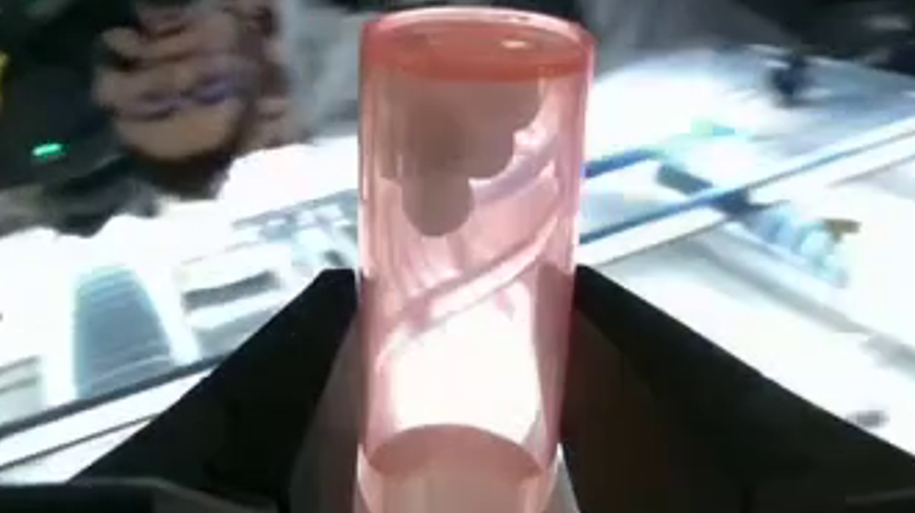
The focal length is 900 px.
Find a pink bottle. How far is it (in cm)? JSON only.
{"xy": [478, 73], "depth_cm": 8.6}
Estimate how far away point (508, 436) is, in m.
0.094
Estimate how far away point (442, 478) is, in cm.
9.5
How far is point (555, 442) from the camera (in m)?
0.097
